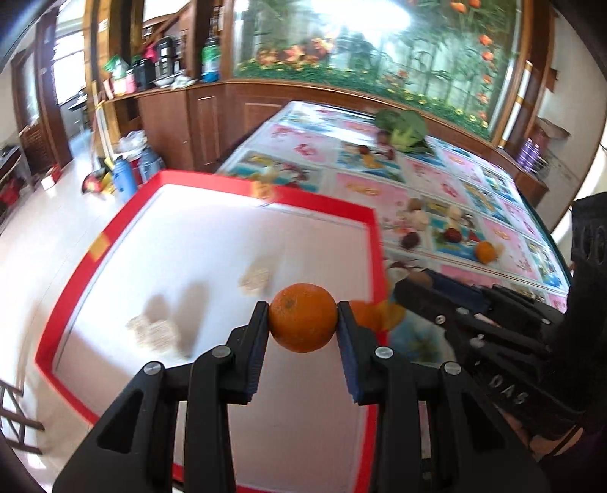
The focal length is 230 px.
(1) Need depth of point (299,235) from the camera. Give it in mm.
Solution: 235 mm.
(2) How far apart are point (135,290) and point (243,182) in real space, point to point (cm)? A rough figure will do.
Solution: 16 cm.
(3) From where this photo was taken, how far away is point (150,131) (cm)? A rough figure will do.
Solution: 119 cm.
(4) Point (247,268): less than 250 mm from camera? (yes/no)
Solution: Yes.
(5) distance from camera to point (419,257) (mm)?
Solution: 250 mm.
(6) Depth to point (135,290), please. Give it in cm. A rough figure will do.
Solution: 16 cm.
